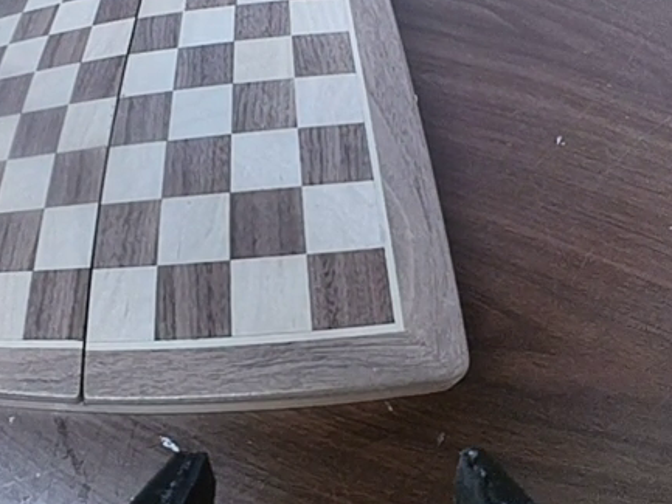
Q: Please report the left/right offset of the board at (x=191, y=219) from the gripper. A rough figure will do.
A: left 5 cm
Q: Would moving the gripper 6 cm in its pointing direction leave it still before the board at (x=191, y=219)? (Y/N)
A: Y
